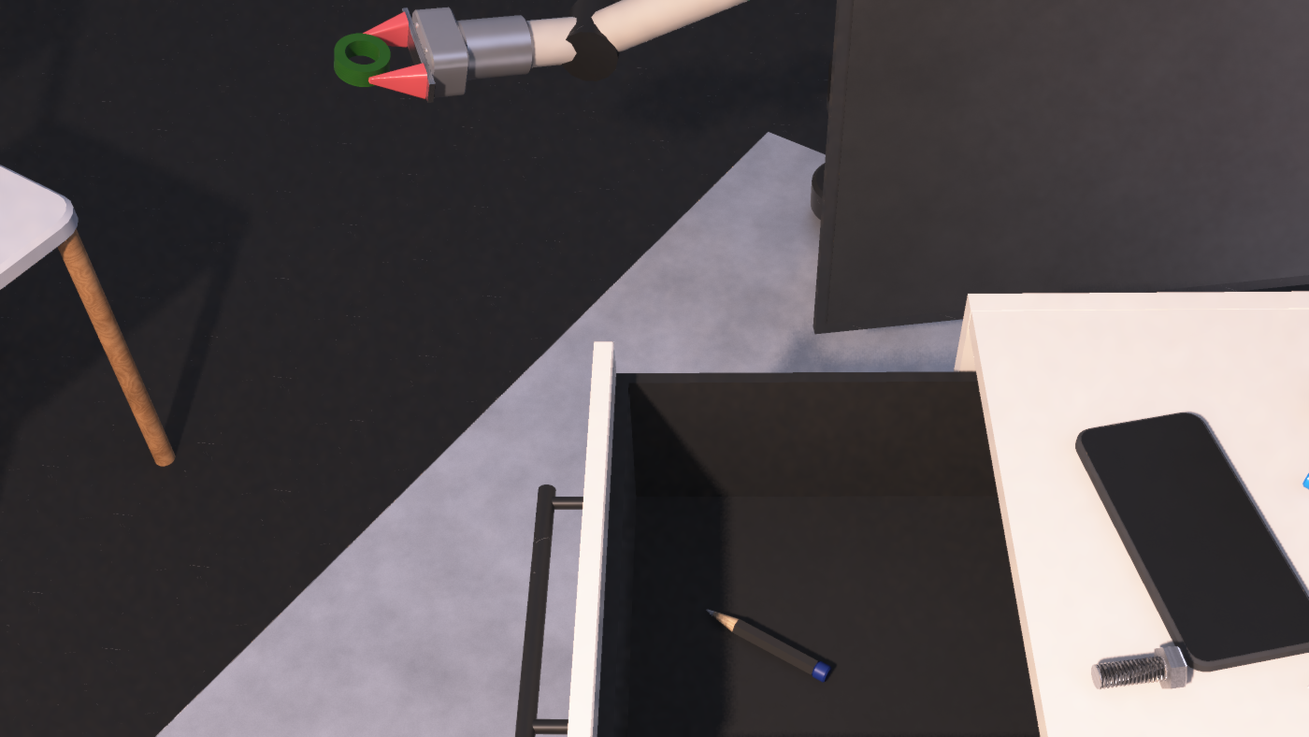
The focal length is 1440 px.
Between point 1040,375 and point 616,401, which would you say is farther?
point 616,401

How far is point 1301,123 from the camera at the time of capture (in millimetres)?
1033

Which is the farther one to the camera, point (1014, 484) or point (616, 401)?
point (616, 401)

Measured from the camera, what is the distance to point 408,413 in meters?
2.082

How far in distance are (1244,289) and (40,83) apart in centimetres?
224.0

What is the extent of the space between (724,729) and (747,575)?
10.9 cm

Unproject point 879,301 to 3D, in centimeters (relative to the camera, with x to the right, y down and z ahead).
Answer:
(17.5, -5.2, 112.0)

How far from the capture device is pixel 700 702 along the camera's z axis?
33.60 inches

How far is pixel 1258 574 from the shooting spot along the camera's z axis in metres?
0.708

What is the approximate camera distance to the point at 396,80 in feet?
4.387

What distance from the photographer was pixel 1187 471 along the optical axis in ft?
2.467

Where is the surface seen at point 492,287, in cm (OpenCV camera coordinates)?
(-25.4, -12.6, 225.3)

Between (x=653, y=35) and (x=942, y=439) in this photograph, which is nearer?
(x=942, y=439)

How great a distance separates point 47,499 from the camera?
1.995 meters

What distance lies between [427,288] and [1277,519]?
5.485ft

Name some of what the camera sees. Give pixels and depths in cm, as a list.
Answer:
- bolt (1143,671): 66.8 cm
- pencil (774,646): 86.6 cm

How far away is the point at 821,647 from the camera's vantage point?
87.6 cm

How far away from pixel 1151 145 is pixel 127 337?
5.424 feet
